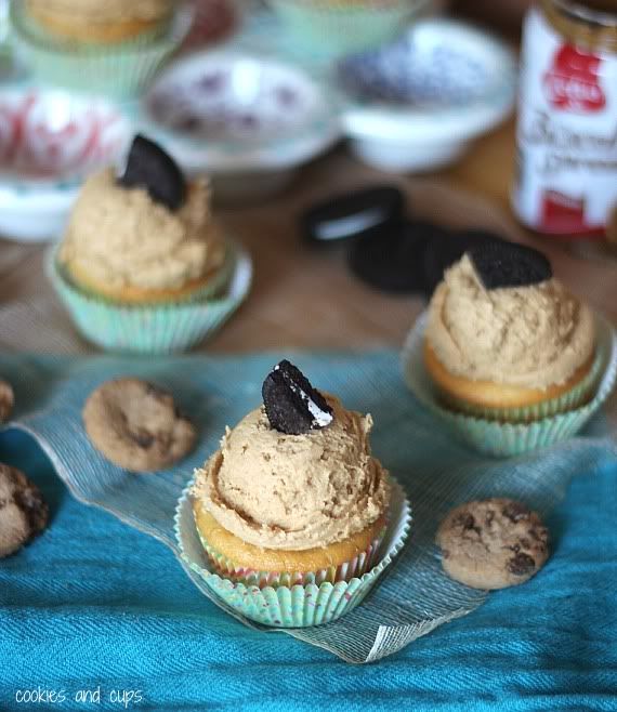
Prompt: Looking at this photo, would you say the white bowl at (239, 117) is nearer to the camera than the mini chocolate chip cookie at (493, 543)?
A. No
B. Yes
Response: A. No

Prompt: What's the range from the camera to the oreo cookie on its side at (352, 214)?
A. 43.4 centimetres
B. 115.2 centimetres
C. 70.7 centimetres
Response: C. 70.7 centimetres

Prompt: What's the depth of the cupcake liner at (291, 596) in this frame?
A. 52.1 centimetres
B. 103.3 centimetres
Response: A. 52.1 centimetres

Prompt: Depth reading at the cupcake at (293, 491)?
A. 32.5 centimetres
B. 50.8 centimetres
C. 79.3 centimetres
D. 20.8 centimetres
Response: B. 50.8 centimetres

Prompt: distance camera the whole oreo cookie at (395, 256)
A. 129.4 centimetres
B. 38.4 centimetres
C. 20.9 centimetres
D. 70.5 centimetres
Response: D. 70.5 centimetres

